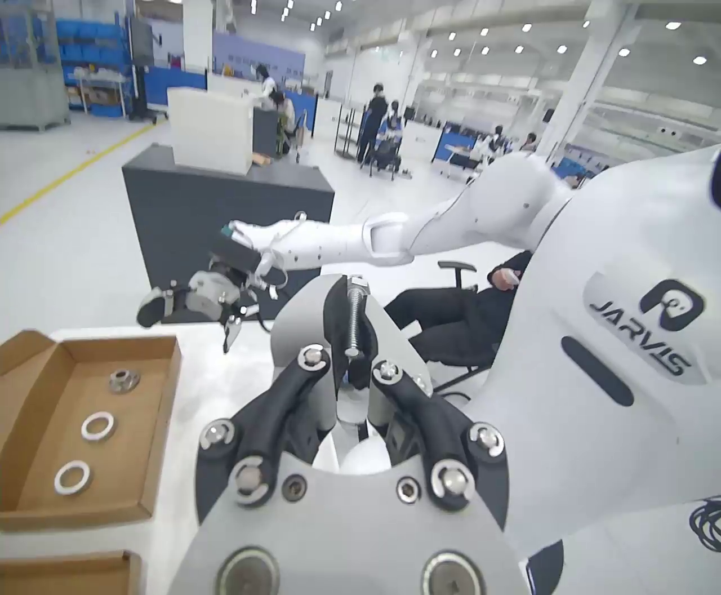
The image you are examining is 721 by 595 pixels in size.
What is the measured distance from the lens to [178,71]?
17.148 ft

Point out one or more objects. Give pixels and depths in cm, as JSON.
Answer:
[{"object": "threaded steel bolt", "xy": [354, 315], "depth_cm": 13.0}]

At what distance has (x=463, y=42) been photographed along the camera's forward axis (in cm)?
561.4

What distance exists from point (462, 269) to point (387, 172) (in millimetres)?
4786

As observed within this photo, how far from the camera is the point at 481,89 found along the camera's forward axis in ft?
18.798

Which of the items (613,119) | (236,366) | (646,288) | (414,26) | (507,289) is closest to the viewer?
(646,288)

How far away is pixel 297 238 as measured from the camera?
0.521m

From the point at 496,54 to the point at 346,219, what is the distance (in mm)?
5681

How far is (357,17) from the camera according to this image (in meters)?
6.001

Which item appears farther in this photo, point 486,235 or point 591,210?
point 486,235

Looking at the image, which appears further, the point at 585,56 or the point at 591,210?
the point at 585,56

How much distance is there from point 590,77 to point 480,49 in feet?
8.405

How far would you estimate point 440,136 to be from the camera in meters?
6.338

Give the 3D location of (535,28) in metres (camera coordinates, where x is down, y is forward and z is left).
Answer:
(-5.240, 4.638, -3.559)

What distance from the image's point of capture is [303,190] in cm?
104.5

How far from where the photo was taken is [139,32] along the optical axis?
14.859 feet

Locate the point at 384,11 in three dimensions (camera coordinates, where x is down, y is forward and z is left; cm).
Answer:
(-673.9, 583.4, -76.8)

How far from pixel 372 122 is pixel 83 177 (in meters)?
4.468
